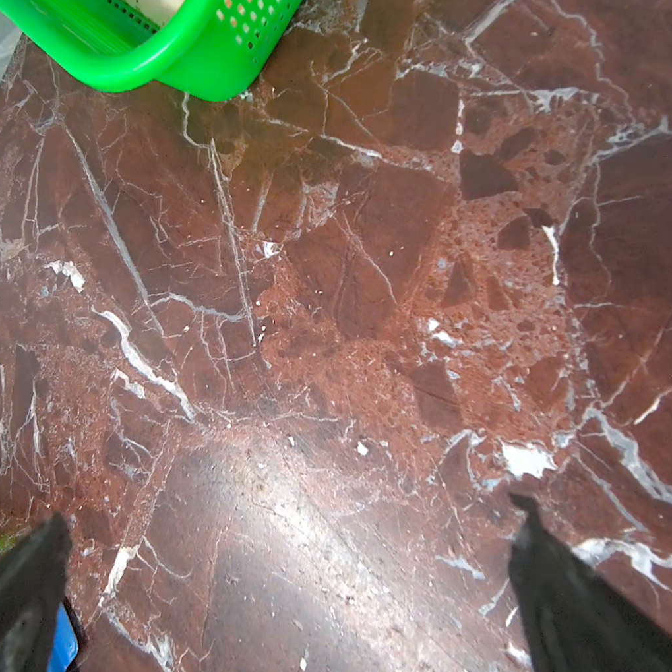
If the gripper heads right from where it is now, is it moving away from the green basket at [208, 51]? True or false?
true
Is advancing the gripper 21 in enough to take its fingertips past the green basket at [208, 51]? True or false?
true
